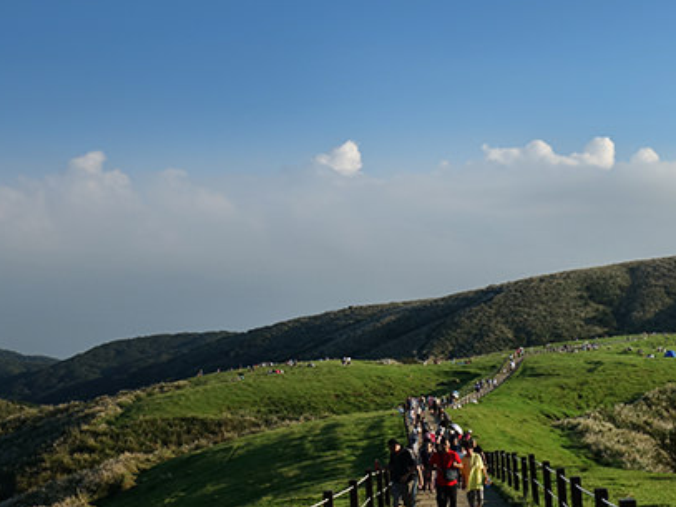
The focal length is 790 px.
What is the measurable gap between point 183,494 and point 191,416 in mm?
30939

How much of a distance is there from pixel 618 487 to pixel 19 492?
36349 mm

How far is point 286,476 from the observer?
103 feet

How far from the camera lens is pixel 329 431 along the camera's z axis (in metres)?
42.2

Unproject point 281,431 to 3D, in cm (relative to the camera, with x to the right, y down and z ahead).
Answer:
(-316, 1042, 4705)

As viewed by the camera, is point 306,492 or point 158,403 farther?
point 158,403

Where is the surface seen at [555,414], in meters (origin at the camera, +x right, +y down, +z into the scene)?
(15.27, 11.32, 54.50)

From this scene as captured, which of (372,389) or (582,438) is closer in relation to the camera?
(582,438)

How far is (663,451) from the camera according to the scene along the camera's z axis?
44.4 m

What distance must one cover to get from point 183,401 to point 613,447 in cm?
3950

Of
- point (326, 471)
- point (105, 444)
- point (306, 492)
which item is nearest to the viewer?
point (306, 492)

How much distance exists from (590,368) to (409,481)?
57.1m

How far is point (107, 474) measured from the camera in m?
40.9

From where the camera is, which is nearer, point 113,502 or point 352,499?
point 352,499

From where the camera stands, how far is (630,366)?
72.5 m

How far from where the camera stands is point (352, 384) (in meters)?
74.5

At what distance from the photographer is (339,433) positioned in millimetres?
40846

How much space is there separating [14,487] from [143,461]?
10.2 m

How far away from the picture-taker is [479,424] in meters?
40.9

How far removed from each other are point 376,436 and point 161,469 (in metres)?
11.6

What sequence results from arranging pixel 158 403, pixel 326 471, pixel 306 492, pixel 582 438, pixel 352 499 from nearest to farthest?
1. pixel 352 499
2. pixel 306 492
3. pixel 326 471
4. pixel 582 438
5. pixel 158 403

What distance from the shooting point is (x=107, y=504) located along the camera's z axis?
36.1 metres

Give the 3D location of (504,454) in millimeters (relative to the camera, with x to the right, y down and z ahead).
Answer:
(6129, 7387, 28763)
